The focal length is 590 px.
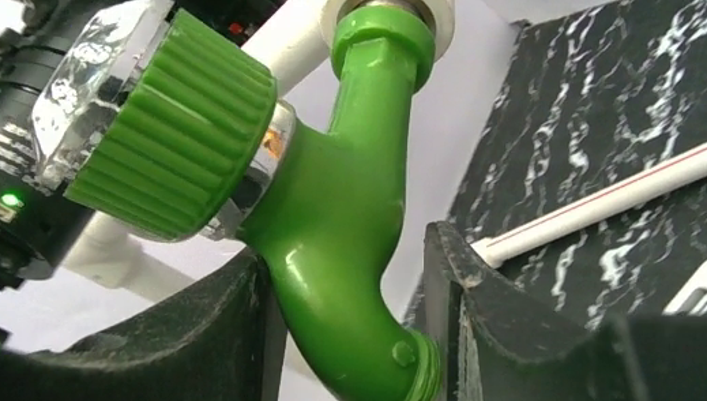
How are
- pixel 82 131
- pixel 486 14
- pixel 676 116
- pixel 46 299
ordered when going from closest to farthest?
pixel 82 131, pixel 676 116, pixel 46 299, pixel 486 14

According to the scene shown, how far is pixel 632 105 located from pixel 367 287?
56.8cm

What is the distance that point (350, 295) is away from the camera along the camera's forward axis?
110 millimetres

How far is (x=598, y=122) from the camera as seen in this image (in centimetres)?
61.5

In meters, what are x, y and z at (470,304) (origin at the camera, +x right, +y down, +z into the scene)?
(0.018, 0.016, 0.090)

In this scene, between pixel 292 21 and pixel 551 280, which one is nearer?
pixel 292 21

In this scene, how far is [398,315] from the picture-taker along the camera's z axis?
72.8 cm

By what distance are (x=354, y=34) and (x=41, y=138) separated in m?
0.08

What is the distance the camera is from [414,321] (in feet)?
2.27

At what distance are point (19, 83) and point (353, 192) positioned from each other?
157mm

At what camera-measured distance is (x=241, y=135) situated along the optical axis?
97 mm

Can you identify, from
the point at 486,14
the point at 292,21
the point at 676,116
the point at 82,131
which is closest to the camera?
the point at 82,131

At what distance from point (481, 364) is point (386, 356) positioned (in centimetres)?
3.9

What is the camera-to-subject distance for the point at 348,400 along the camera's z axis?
0.359 ft

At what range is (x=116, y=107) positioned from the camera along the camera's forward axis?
8.9 cm

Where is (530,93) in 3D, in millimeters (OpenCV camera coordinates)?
(226, -136, 734)

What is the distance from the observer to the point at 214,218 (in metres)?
0.11

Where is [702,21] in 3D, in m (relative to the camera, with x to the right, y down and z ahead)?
(0.355, -0.182, 0.567)

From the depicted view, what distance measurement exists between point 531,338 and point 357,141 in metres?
0.06

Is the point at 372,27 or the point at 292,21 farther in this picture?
the point at 292,21

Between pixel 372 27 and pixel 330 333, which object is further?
pixel 372 27

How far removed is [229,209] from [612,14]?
0.71 m

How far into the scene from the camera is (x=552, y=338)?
75 mm
